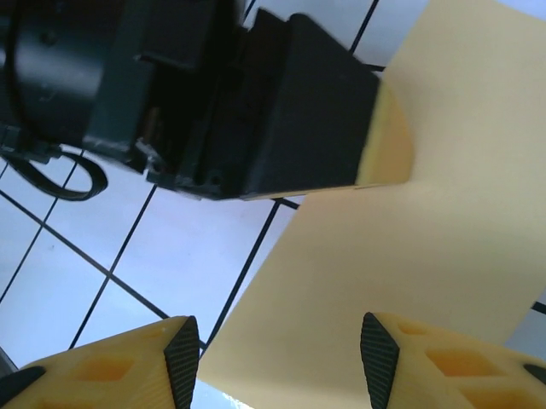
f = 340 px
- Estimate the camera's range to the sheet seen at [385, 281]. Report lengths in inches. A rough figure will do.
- 5in
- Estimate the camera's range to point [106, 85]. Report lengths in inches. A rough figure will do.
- 3in
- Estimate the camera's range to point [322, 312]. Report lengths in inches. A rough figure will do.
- 5in
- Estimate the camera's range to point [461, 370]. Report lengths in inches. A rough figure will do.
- 3in
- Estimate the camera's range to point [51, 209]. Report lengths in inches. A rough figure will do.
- 12in
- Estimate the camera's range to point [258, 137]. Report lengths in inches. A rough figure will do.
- 4in
